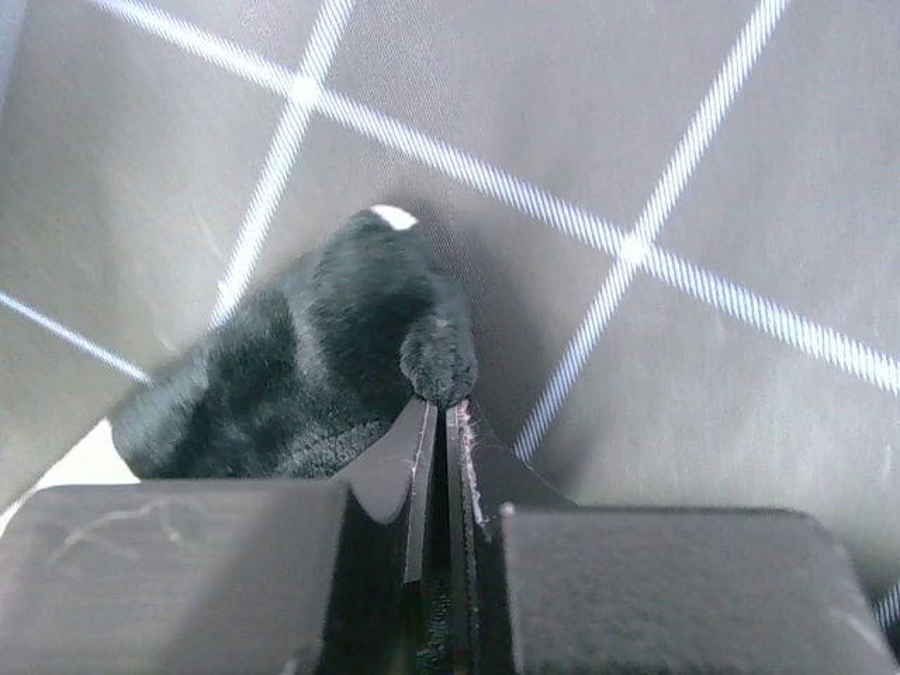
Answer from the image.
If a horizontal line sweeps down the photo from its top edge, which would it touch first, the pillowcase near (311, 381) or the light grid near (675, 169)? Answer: the light grid
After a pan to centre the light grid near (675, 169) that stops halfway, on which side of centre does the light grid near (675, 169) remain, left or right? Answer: right
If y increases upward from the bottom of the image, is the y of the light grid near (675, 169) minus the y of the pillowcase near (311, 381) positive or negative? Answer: positive
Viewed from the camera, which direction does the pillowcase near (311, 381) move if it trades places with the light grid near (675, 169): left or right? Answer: right
